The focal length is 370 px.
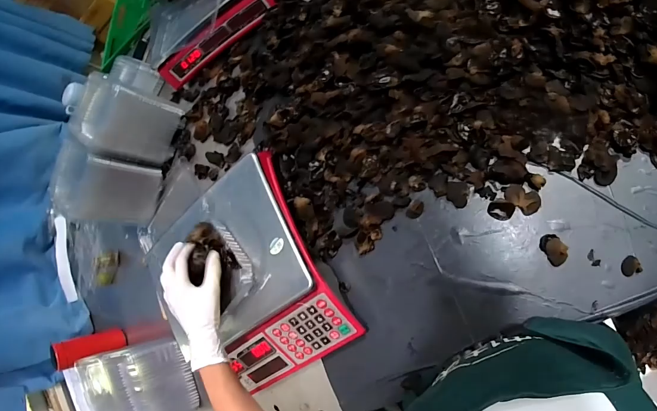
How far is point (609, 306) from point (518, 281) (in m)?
0.137

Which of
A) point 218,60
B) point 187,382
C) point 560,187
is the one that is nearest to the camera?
point 560,187

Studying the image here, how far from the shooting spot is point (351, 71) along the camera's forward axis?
0.566 metres

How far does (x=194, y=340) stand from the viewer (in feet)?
1.424

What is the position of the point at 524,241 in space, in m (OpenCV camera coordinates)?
(0.260, 0.044, 0.440)

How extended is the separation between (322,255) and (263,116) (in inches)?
11.09

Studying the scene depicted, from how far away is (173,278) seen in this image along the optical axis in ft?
1.488

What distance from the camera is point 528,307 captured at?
424 millimetres

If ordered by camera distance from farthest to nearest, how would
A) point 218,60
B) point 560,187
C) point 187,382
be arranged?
1. point 218,60
2. point 187,382
3. point 560,187

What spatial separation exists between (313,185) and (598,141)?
425mm

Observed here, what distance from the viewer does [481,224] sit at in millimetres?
469

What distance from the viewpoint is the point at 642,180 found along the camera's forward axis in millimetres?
376

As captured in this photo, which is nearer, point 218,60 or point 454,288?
point 454,288

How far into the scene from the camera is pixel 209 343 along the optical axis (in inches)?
16.85

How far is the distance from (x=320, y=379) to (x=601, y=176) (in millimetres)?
526

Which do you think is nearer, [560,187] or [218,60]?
[560,187]

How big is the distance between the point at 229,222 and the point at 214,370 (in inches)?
8.11

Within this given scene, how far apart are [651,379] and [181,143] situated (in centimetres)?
124.7

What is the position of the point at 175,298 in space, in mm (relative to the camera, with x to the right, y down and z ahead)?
(-212, 111, 452)

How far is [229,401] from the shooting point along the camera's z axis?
1.306 ft

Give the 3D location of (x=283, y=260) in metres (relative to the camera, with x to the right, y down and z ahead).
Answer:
(-0.061, 0.070, 0.479)

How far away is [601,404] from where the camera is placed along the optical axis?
173 millimetres
